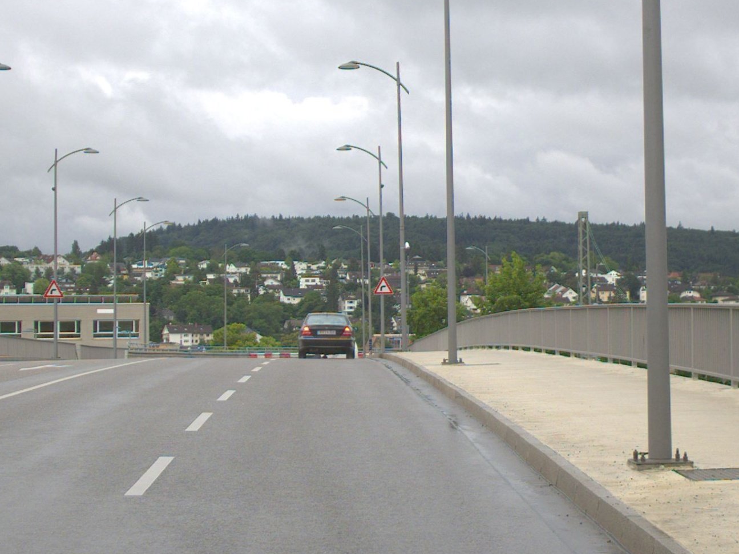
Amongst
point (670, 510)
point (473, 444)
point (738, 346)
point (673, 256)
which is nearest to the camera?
point (670, 510)

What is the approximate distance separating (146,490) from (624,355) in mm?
20658

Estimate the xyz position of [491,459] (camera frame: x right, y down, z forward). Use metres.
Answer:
(0.99, 1.47, 15.85)

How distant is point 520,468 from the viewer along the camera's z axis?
48.8 ft

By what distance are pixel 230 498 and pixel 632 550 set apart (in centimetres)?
330

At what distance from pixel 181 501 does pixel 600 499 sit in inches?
102

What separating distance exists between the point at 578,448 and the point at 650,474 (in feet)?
8.00

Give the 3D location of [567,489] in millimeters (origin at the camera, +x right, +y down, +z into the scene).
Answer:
(1307, 1397, 12921)

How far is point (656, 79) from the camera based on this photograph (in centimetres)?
1370

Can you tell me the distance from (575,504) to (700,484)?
0.75 m

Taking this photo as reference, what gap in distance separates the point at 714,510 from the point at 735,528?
2.42ft

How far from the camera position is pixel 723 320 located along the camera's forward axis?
24152mm

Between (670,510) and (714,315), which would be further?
(714,315)

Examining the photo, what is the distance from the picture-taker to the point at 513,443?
17.5 m

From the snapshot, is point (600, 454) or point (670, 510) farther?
point (600, 454)

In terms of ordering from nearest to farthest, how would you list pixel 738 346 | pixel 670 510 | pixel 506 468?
pixel 670 510, pixel 506 468, pixel 738 346

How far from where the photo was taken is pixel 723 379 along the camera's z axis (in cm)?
2417

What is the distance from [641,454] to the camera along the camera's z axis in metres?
13.8

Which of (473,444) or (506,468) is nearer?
(506,468)

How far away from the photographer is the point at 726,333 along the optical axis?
24164mm

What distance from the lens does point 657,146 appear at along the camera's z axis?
538 inches

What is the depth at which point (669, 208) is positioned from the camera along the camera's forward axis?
1373 cm

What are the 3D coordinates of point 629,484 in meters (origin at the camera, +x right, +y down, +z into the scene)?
(1.53, 1.21, 11.51)
